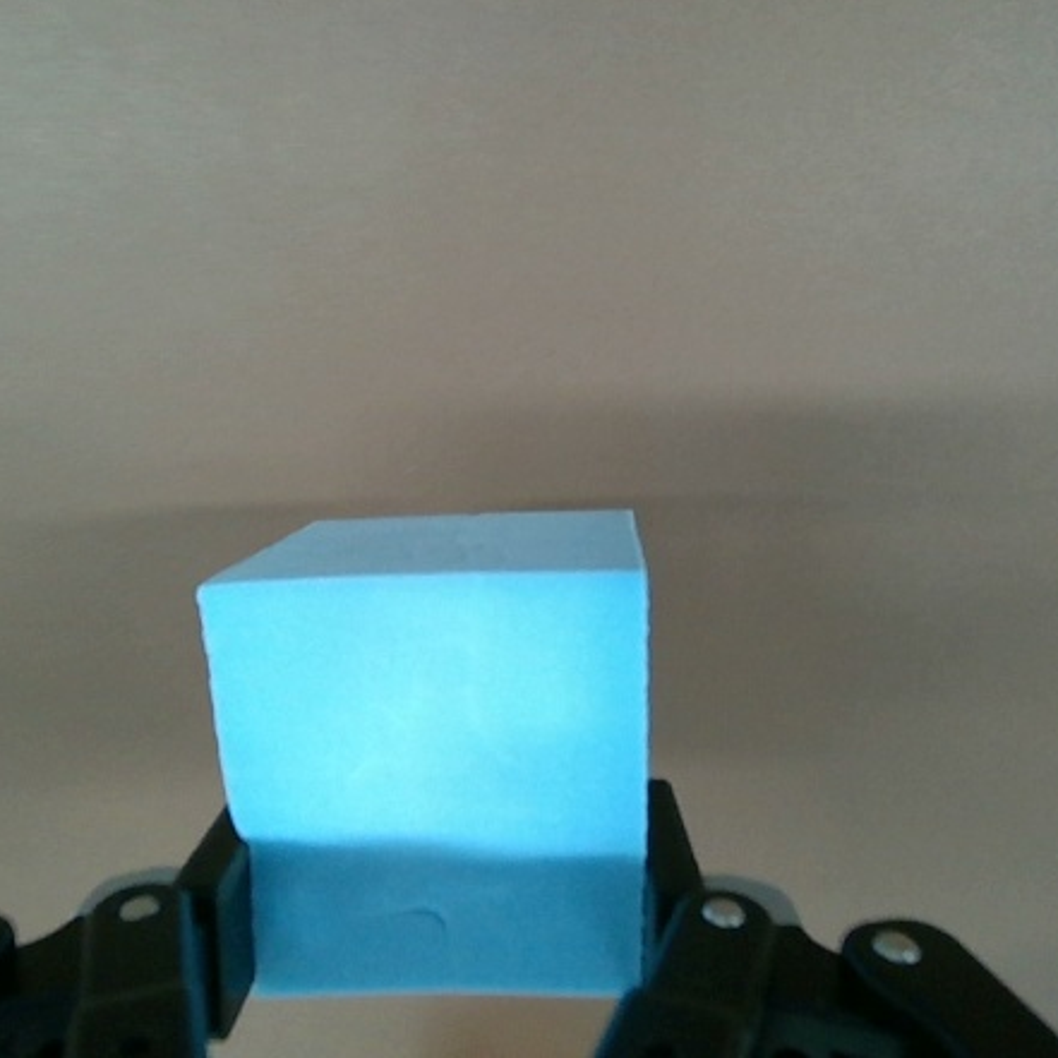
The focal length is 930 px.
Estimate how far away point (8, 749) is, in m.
0.26
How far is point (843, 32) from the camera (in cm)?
23.4
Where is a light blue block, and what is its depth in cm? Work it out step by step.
Position in the image: (430, 680)
Edge pixels: (219, 753), (646, 753)
Size in pixels = 646 − 219 = 427 px
Real size ≈ 5.9 cm
Distance from the camera = focal length × real size ÷ size in pixels = 930 × 5.9 ÷ 427 = 12.9 cm
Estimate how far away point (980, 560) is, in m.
0.27
